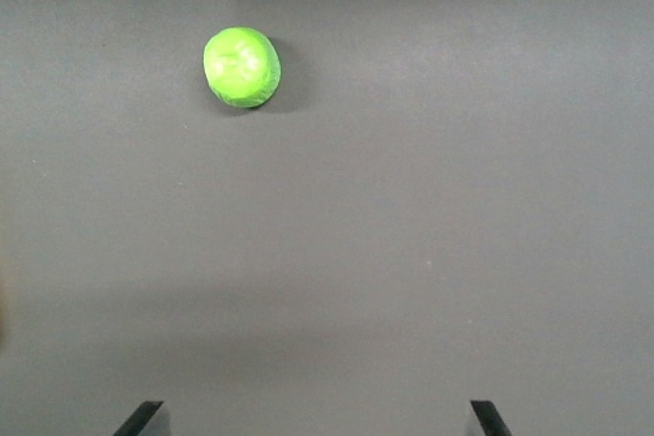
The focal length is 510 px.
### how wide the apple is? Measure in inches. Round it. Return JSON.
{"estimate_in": 3}

